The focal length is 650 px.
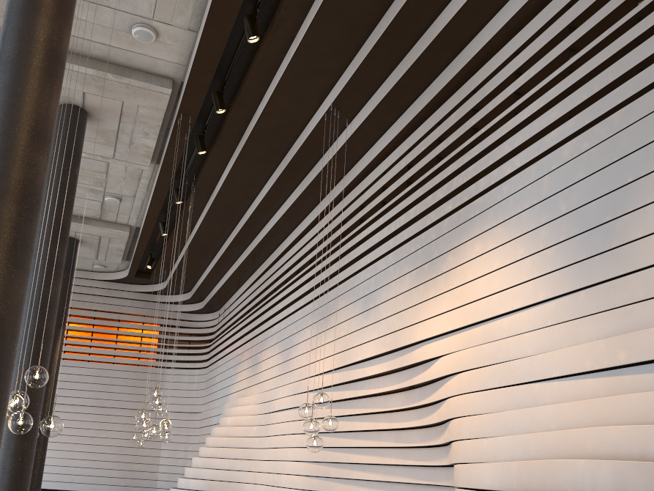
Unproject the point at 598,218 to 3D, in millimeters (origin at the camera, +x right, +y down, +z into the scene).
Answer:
(1664, -157, 4056)

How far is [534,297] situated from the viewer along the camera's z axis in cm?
445

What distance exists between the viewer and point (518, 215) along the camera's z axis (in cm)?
483

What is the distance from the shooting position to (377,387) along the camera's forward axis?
22.1 ft

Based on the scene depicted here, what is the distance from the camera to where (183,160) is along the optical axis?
9.85m

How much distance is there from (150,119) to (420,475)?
220 inches

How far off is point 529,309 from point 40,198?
3.22 meters

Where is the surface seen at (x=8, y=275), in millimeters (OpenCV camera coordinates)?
(-1689, 156, 3382)

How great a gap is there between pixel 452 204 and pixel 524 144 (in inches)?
36.0

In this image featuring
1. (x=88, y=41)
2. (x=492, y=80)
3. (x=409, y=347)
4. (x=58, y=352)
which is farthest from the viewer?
(x=58, y=352)

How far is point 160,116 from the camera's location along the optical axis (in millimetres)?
8555

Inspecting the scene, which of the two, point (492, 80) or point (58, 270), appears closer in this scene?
point (492, 80)

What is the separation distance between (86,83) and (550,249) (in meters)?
5.94

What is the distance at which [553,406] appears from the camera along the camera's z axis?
12.7ft

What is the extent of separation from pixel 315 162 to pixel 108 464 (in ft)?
32.7

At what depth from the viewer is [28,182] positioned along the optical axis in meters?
3.58

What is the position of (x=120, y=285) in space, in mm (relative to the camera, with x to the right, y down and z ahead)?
(-5116, 984, 15854)

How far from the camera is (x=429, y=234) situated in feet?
19.8

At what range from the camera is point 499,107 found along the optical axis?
5549mm

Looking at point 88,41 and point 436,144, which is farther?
point 88,41

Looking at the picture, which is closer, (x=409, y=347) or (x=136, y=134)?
(x=409, y=347)

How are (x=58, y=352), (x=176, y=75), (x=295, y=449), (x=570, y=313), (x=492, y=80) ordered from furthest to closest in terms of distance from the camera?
(x=58, y=352), (x=295, y=449), (x=176, y=75), (x=492, y=80), (x=570, y=313)

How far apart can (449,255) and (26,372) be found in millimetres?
3526
